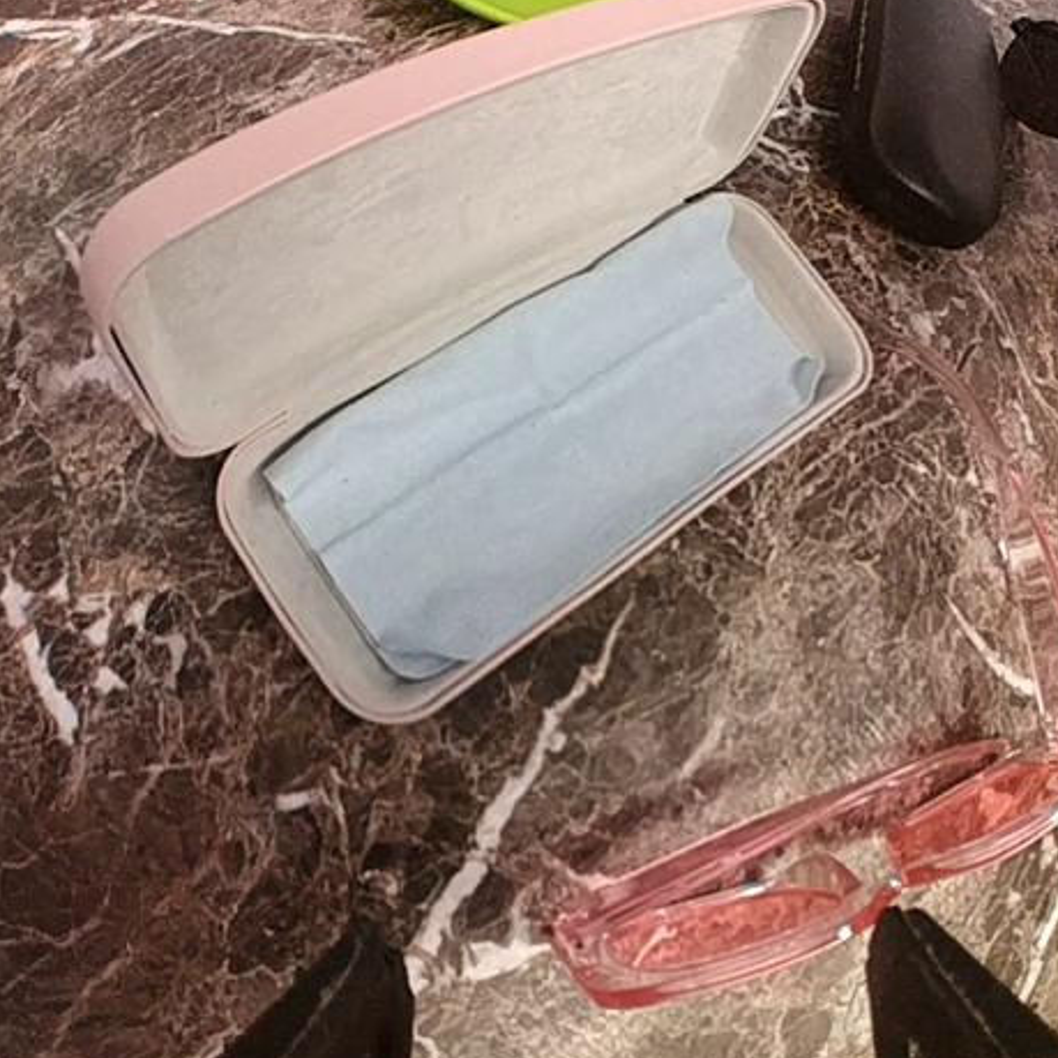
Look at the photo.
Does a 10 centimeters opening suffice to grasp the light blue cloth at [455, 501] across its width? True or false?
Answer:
true
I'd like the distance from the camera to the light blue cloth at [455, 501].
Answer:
17.2 centimeters
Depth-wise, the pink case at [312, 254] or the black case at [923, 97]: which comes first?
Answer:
the pink case
